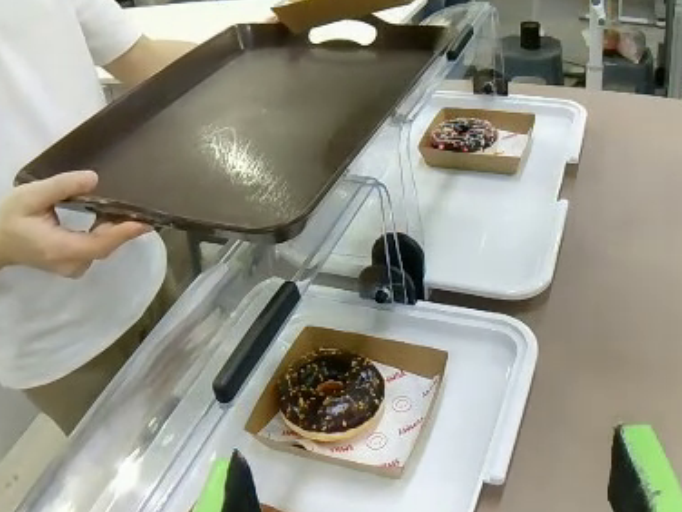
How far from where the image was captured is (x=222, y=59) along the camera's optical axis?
703 millimetres

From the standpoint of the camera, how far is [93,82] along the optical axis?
28.80 inches

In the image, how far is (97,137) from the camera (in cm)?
57.6

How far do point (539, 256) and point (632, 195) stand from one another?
0.674 feet

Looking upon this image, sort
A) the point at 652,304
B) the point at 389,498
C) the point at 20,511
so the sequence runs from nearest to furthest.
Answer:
the point at 20,511 → the point at 389,498 → the point at 652,304

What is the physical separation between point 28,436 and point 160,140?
1491mm

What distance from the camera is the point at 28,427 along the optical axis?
1.74m

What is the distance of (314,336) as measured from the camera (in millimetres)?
611

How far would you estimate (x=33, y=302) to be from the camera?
2.384ft

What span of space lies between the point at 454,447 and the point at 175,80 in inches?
17.63

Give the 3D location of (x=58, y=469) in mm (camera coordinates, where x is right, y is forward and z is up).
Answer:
(-174, 364, -129)

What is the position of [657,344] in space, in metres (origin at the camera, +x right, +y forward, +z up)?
(0.305, 0.583, -0.085)

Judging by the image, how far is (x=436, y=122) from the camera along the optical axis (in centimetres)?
91.1

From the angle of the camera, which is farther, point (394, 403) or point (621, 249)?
point (621, 249)

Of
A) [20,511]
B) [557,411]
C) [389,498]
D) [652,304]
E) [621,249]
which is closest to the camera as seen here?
[20,511]

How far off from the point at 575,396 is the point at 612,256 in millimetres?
208

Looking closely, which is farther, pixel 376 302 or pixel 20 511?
pixel 376 302

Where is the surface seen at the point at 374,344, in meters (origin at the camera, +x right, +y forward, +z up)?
(0.030, 0.598, -0.080)

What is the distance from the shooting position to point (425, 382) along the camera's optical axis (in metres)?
0.58

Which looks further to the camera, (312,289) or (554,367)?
(312,289)

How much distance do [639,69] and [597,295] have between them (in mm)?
2202

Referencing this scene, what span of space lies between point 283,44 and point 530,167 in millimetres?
361

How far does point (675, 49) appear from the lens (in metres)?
1.92
